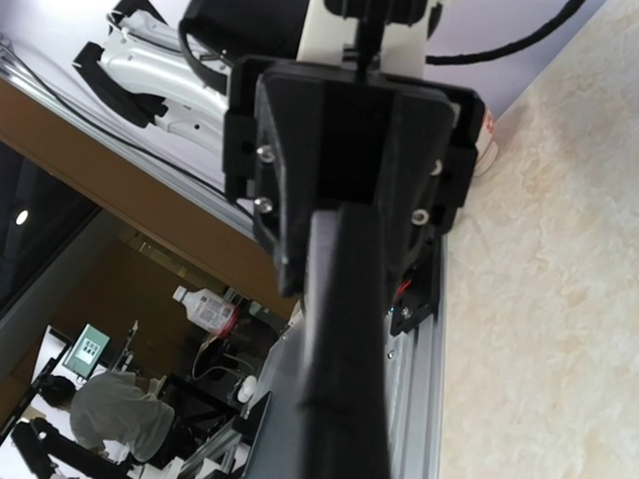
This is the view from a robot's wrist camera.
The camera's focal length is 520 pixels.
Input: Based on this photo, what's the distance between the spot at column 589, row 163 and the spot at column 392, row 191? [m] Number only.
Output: 0.334
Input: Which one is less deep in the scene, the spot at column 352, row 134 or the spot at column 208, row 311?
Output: spot at column 352, row 134
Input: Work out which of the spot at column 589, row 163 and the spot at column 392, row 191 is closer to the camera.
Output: spot at column 392, row 191
